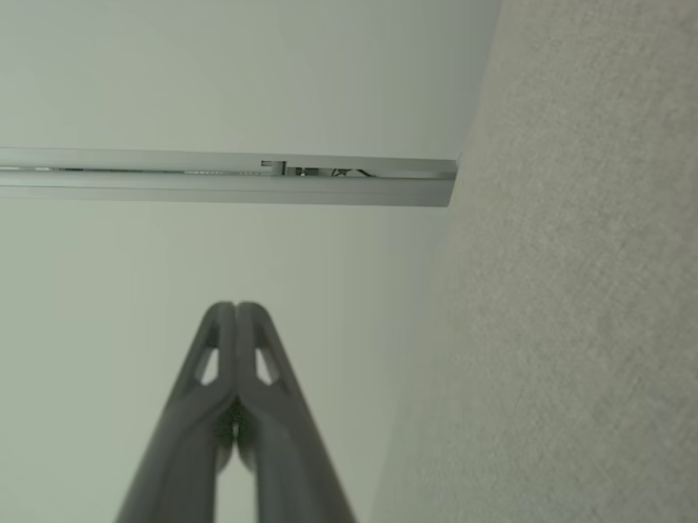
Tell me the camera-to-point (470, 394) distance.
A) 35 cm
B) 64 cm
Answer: A)
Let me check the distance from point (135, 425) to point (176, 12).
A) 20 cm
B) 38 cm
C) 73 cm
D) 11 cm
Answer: C)
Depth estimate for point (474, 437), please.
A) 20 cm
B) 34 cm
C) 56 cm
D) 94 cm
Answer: B)
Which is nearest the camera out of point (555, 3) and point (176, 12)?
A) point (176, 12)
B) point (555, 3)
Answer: B)
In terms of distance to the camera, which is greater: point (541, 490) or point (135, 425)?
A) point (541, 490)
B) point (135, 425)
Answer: B)
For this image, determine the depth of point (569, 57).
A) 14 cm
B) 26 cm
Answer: B)
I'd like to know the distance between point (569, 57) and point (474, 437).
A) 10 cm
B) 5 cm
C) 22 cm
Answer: C)
